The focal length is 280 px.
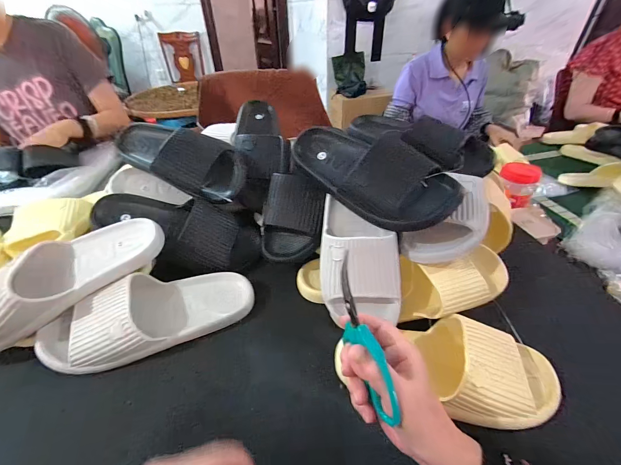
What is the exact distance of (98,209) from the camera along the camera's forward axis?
0.463 meters

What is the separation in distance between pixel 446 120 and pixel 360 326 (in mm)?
1291

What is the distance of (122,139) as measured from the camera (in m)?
0.549

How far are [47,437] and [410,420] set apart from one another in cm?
41.7

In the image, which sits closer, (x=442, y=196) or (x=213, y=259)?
(x=442, y=196)

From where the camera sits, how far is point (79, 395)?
0.364 m

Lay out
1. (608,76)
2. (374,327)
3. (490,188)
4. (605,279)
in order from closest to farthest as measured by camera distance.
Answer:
1. (374,327)
2. (490,188)
3. (605,279)
4. (608,76)

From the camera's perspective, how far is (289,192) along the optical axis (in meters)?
0.470

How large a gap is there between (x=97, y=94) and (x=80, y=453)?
1.096 metres

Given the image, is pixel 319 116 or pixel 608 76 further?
pixel 608 76

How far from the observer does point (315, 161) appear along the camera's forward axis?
17.84 inches

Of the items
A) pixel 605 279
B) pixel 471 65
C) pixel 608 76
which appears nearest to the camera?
pixel 605 279

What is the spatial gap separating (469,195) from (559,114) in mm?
2114

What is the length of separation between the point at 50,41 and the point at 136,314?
1005 millimetres

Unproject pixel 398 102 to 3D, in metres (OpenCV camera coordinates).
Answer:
(0.390, -0.577, 1.256)

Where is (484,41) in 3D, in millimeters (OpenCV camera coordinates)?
(640, -702, 1044)

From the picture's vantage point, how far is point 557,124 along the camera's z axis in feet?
5.971

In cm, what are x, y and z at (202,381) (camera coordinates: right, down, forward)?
(-13.6, 18.9, 36.0)

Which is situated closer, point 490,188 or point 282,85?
point 490,188

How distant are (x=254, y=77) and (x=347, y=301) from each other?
4.402ft

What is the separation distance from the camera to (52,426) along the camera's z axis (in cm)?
34.3

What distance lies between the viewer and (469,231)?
35.6 centimetres

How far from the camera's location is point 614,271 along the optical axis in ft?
2.097
